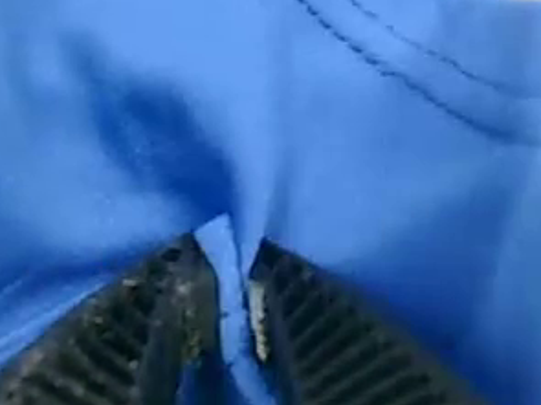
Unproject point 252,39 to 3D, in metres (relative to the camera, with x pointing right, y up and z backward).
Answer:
(-0.003, 0.026, -0.130)

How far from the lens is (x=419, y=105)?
0.134 metres

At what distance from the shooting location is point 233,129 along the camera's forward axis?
0.129 metres

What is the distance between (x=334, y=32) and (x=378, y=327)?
4.8cm

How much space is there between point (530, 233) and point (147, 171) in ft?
0.204

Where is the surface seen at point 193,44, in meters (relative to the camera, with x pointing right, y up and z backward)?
(-0.012, 0.025, -0.128)

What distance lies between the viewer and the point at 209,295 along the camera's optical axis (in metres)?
0.128

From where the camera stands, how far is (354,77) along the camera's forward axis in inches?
5.24

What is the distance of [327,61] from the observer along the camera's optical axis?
0.434 ft

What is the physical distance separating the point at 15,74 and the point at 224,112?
3.3 cm

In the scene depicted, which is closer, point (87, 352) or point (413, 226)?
point (87, 352)

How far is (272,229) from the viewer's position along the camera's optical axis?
0.442 ft

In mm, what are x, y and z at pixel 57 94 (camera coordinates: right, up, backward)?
(-34, 17, -131)

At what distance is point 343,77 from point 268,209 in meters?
0.024

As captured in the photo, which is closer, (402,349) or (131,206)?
(402,349)

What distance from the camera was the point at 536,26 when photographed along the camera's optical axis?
130 mm

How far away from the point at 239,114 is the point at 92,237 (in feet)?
0.101

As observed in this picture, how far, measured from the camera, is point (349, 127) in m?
0.134

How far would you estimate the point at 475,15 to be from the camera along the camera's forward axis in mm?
131

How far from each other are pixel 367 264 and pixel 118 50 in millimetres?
53

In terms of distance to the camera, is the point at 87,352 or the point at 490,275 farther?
the point at 490,275
